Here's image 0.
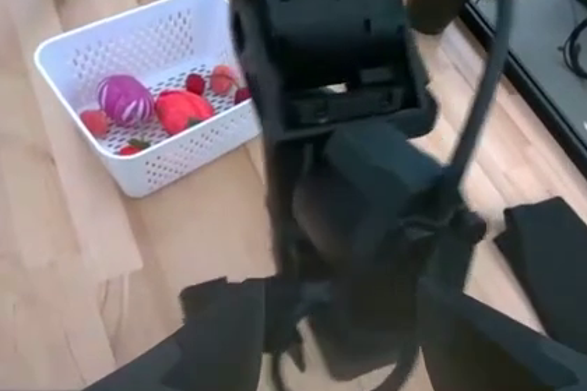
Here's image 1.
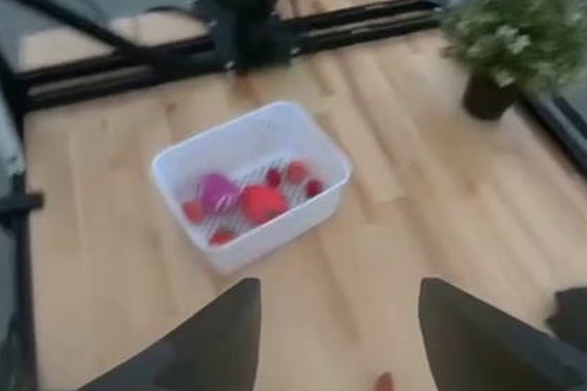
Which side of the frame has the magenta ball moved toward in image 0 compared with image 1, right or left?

Left.

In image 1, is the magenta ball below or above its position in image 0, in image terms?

Below.

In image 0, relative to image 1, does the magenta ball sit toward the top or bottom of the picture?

Top.

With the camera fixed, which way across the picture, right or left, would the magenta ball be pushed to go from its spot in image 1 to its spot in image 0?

Left.

